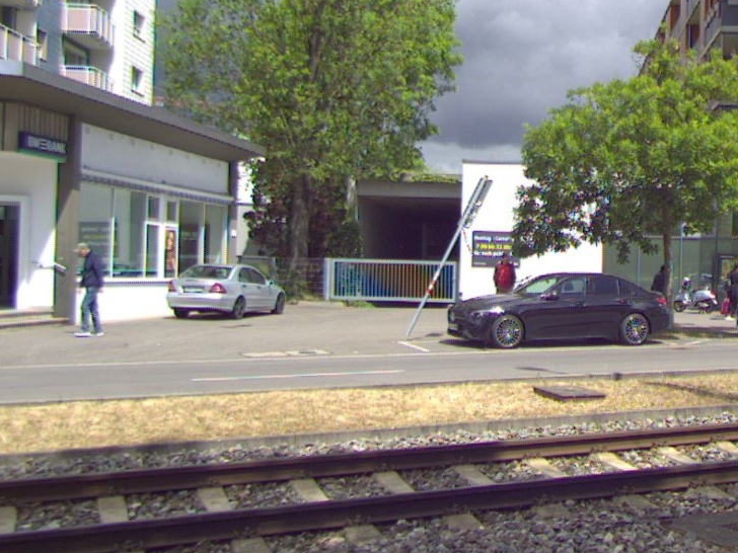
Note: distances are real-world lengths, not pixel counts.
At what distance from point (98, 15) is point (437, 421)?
44975 millimetres

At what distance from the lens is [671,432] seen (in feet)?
29.2

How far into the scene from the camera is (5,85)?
21.5 meters

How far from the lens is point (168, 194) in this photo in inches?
1263

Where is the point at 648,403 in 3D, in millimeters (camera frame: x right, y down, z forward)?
(2775, 1231, 9670)

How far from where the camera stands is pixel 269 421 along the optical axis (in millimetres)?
8520

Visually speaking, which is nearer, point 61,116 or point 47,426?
point 47,426

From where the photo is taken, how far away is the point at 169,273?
26.3m

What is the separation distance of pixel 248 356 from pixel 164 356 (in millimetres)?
1281

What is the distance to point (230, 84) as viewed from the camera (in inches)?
1402

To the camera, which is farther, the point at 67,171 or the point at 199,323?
the point at 67,171

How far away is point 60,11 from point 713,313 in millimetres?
34638

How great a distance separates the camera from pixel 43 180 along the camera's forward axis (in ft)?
76.6

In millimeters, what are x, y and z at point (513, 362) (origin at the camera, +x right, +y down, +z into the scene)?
(2005, 1146, 13702)

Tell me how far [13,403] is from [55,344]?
8.27 m

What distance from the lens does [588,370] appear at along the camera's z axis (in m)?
12.1

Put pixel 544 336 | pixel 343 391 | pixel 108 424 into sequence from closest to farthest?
pixel 108 424, pixel 343 391, pixel 544 336

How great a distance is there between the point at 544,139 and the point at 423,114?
1470 inches

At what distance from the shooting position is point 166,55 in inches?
1436

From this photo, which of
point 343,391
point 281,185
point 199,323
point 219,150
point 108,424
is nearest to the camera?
point 108,424

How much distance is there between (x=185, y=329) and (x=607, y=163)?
8.87 m

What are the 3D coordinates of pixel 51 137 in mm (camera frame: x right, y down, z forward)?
(-6521, -2837, 22688)

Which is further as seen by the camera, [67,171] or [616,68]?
[67,171]
